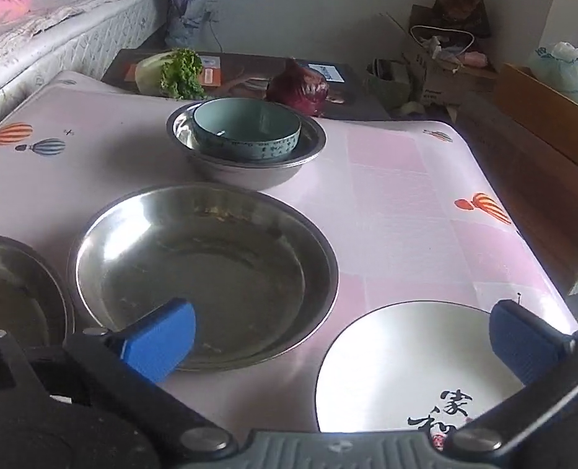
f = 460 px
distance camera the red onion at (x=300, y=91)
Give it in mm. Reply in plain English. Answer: From the viewpoint of this photo, the red onion at (x=300, y=91) is 709 mm away.
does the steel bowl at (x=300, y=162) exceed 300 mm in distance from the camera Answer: Yes.
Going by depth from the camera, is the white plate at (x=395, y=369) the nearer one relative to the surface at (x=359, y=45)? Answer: Yes.
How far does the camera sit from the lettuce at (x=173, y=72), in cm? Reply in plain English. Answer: The lettuce at (x=173, y=72) lies at roughly 69.1 cm from the camera.
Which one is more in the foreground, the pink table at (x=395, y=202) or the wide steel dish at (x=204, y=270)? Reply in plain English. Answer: Of the wide steel dish at (x=204, y=270) and the pink table at (x=395, y=202), the one nearer the lens is the wide steel dish.
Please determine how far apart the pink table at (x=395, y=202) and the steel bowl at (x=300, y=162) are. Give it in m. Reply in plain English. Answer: A straight line from the pink table at (x=395, y=202) to the steel bowl at (x=300, y=162) would be 0.122 m long.
